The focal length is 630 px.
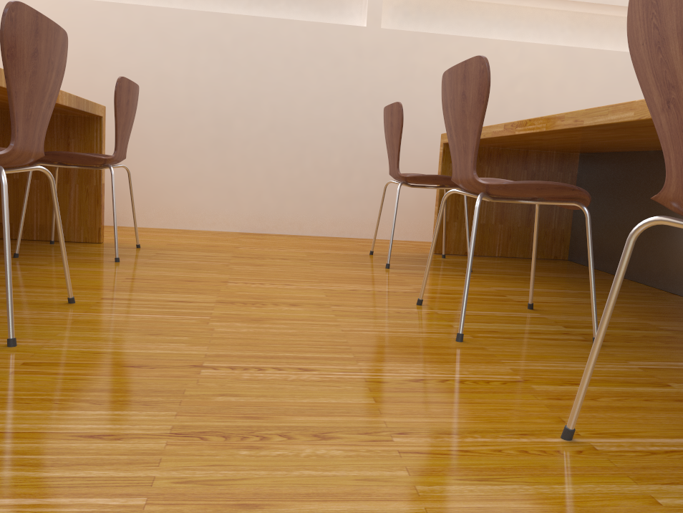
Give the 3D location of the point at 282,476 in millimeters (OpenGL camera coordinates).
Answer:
(-76, -285, -824)

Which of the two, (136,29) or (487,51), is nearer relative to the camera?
(136,29)

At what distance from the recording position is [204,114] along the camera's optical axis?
356 cm

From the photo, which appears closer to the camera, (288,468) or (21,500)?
(21,500)

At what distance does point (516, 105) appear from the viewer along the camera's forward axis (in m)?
3.76

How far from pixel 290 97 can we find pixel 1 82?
2.05m

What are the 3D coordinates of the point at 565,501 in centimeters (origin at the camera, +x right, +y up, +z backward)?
(28, -31, -80)

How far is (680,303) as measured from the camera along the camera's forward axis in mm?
2267

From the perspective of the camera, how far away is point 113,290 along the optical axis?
189cm

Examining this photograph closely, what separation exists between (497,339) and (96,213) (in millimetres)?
1969

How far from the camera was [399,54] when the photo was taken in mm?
3642

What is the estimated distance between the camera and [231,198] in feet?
12.0

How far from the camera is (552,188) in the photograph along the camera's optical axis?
1553 millimetres

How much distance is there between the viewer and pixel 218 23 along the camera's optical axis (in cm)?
350

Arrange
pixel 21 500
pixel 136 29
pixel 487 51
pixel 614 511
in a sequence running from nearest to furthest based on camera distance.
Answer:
1. pixel 21 500
2. pixel 614 511
3. pixel 136 29
4. pixel 487 51

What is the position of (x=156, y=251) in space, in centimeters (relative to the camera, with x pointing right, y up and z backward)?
(-79, 2, -271)

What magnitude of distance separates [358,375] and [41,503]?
643mm

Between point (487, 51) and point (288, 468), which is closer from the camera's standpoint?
point (288, 468)

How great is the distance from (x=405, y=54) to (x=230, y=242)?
4.94 feet

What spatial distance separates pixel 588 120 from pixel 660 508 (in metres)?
1.20

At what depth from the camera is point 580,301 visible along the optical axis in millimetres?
2174

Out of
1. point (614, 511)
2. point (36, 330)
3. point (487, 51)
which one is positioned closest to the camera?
point (614, 511)

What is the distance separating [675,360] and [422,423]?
81 centimetres
